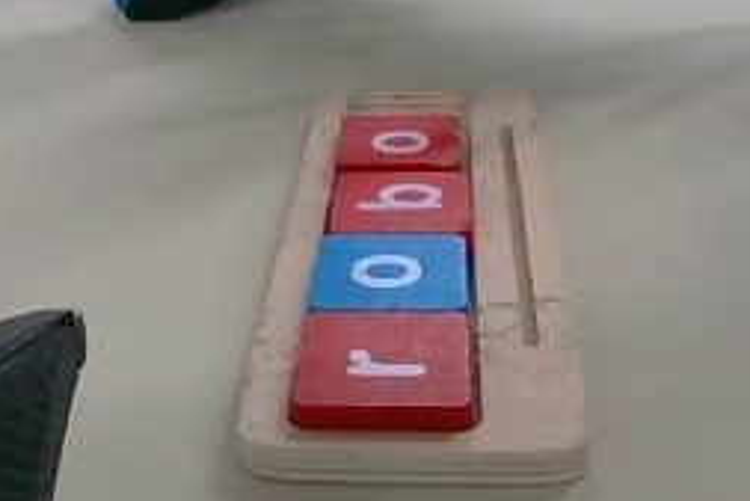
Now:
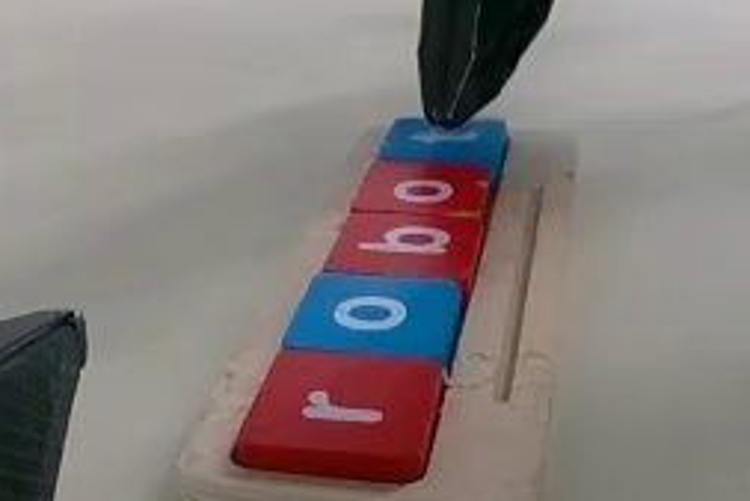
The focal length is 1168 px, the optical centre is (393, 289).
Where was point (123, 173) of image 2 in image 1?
[110, 138]
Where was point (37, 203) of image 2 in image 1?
[27, 171]
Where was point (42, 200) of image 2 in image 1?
[32, 168]
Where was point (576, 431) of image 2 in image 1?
[604, 374]
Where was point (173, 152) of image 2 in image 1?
[158, 116]
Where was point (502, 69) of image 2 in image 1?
moved
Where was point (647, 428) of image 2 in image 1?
[671, 368]
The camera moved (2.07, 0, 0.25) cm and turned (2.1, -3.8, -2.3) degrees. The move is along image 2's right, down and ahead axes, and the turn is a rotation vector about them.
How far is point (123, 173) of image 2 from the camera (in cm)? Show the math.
In image 1: (110, 138)
Lens distortion: small
Without the rotation = (110, 138) rotated by (-2.1, 3.8, 2.3) degrees = (197, 174)
Parallax in x = 197 - 123 = 74 px
Pixels from centre = 197 - 393 = -196 px
Depth = (focal length · move right - pixels from centre · move ahead) / parallax = (1168 · 2.07 - (-196) · 0.25) / 74 = (2417.76 - (-49)) / 74 = 2466.76 / 74 = 33.3 cm
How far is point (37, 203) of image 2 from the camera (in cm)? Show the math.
In image 1: (27, 171)
Lens distortion: small
Without the rotation = (27, 171) rotated by (-2.1, 3.8, 2.3) degrees = (116, 203)
Parallax in x = 116 - 37 = 79 px
Pixels from centre = 116 - 393 = -277 px
Depth = (focal length · move right - pixels from centre · move ahead) / parallax = (1168 · 2.07 - (-277) · 0.25) / 79 = (2417.76 - (-69.25)) / 79 = 2487.01 / 79 = 31.5 cm
